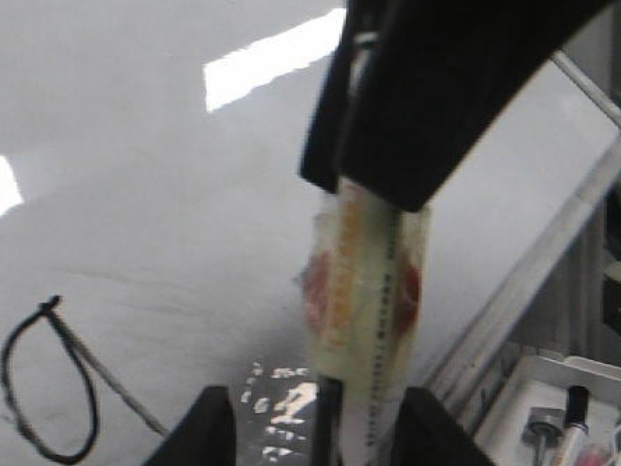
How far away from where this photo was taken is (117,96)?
0.317 metres

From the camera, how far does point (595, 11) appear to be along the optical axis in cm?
13.3

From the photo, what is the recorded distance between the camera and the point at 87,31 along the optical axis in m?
0.330

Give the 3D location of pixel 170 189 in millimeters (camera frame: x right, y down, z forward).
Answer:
(-61, -19, 302)

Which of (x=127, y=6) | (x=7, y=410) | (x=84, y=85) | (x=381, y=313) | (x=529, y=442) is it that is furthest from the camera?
(x=529, y=442)

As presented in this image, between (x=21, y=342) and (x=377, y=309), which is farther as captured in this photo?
(x=21, y=342)

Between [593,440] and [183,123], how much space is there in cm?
36.8

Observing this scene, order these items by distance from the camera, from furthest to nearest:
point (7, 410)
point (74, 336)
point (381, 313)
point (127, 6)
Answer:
1. point (127, 6)
2. point (74, 336)
3. point (7, 410)
4. point (381, 313)

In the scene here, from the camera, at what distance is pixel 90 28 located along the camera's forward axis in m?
0.332

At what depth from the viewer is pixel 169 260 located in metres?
0.281

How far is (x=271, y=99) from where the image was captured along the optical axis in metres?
0.373

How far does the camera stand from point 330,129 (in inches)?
6.49

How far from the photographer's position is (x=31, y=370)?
22.8cm

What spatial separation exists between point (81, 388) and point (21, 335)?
1.07 inches

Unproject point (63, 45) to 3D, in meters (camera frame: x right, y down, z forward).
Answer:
(-0.112, -0.085, 0.317)

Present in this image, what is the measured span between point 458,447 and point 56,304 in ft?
0.622

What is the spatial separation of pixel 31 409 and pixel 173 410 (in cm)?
4.7

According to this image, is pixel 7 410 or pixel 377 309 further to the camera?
pixel 7 410

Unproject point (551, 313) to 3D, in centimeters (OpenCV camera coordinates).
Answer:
(22.6, 7.5, 64.5)

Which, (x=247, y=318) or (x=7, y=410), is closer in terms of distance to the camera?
(x=7, y=410)

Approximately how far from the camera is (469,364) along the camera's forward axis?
332 mm

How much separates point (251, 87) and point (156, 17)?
0.197 feet

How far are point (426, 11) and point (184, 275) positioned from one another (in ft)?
0.577
